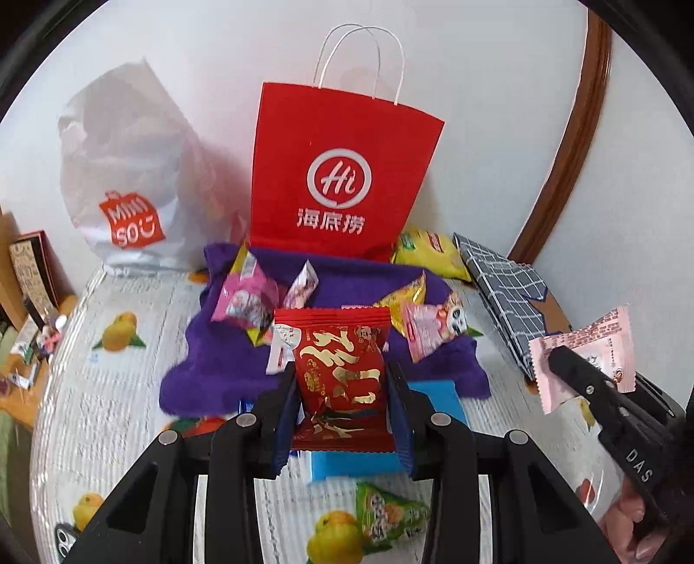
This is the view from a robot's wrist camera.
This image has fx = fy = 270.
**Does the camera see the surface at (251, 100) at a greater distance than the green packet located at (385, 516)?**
yes

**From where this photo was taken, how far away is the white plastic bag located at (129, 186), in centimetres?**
20.8 cm

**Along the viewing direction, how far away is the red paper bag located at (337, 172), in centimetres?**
31.1 cm

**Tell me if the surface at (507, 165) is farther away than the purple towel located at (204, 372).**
yes

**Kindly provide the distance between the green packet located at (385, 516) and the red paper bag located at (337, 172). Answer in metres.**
0.373 m

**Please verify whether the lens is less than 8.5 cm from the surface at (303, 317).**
no

